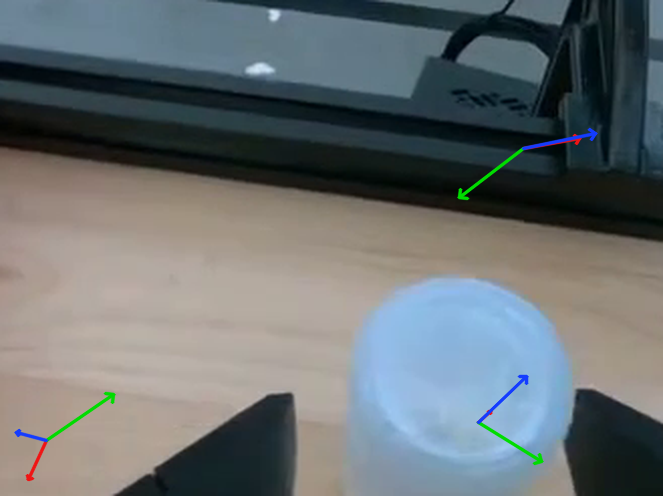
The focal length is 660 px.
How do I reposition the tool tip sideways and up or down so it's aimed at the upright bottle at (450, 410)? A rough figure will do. right 0.00 m, then up 0.01 m
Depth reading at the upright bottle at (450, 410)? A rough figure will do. 0.09 m
